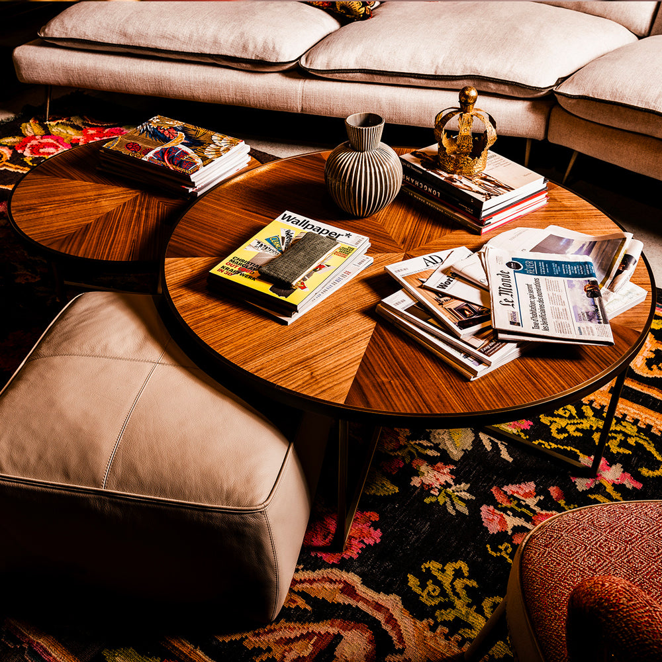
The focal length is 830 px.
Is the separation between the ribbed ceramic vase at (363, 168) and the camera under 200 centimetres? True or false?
True.

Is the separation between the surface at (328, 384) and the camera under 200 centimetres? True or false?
True.

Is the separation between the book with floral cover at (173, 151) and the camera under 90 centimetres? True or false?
False.

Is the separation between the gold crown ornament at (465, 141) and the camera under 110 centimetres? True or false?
False.

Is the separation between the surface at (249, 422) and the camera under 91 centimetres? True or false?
False.

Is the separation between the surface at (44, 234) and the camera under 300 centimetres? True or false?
True.

